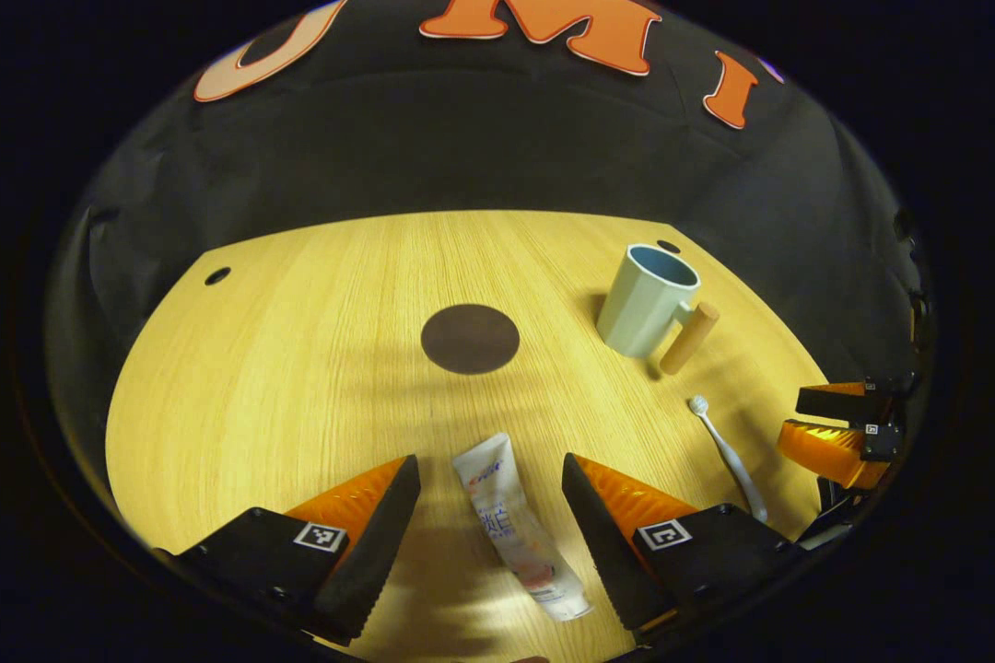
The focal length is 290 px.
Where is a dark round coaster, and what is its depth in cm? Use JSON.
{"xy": [469, 332], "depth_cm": 25.1}
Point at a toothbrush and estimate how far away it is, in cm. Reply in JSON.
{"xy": [697, 403], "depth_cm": 20.4}
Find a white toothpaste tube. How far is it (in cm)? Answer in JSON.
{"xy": [485, 466], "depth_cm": 16.2}
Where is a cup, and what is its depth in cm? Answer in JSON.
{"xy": [657, 279], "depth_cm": 19.4}
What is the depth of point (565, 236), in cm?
40.3
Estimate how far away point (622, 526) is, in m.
0.075
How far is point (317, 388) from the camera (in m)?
0.196
